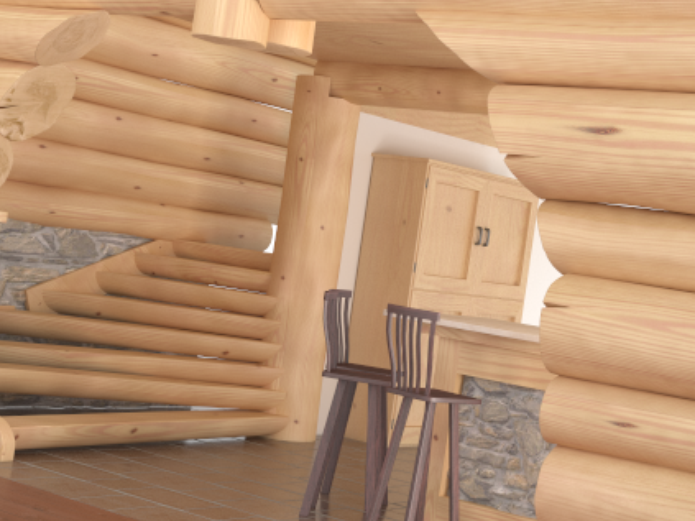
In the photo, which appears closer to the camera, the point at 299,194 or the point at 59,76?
the point at 59,76

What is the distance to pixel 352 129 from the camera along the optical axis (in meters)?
11.7

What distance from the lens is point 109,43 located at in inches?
451

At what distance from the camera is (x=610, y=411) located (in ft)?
20.2

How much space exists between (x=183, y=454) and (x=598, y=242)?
4.75 meters

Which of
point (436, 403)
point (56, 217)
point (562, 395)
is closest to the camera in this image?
point (562, 395)

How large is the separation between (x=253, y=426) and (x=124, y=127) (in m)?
2.61

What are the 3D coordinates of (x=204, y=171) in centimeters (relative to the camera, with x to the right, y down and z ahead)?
(-122, -76, 1262)

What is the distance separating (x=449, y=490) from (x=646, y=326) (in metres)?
2.48

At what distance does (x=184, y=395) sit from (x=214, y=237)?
213 centimetres

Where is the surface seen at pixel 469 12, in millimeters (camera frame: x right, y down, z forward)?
(578, -1176, 6884)

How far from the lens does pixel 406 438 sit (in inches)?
480

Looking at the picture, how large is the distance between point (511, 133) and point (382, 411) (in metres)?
3.23

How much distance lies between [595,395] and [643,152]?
42.0 inches

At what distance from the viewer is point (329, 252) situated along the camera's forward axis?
1173cm

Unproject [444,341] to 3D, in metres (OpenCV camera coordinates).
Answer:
(0.58, 0.48, 8.73)

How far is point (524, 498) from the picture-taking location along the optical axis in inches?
329

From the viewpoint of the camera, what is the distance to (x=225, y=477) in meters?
9.56

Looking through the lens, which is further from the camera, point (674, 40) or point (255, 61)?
point (255, 61)

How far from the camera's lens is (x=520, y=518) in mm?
8303

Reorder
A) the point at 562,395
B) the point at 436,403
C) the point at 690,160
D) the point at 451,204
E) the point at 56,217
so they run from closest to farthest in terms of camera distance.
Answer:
the point at 690,160 < the point at 562,395 < the point at 436,403 < the point at 56,217 < the point at 451,204

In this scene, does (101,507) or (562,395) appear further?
(101,507)

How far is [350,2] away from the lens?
7.30 metres
